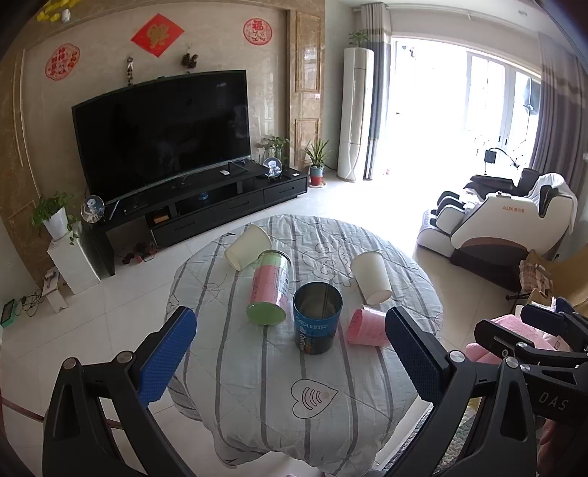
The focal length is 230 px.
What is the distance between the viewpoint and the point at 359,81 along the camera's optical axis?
82.50 inches

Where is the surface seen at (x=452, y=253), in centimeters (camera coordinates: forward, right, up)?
(152.3, 127.3, -11.4)

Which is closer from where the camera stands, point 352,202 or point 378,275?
point 378,275

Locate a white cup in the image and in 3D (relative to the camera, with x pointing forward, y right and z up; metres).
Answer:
[371, 277], at (0.405, 0.144, -0.072)

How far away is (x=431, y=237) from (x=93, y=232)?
2.58m

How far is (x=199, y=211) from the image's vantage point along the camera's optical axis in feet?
5.47

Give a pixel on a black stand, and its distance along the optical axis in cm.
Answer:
(204, 205), 171.2 cm

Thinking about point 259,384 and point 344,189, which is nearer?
point 259,384

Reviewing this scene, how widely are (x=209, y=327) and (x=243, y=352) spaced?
80mm

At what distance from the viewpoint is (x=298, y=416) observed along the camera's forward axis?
24.6 cm

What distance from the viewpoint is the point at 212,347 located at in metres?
0.33

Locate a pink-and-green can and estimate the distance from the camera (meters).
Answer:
(269, 289), 0.363 meters

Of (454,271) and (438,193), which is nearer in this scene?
(454,271)

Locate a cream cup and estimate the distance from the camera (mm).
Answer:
(248,247), 473 mm

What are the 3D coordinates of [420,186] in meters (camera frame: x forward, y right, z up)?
(2.809, 1.769, 0.727)

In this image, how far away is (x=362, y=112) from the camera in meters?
2.29

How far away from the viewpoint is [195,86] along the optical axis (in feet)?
4.40

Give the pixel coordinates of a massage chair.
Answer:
(499,228)

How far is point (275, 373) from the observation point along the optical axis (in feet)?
0.99

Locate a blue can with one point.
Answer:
(316,318)

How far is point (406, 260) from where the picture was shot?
51.7 centimetres

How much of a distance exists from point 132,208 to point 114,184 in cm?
25.0

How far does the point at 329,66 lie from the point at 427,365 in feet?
9.66
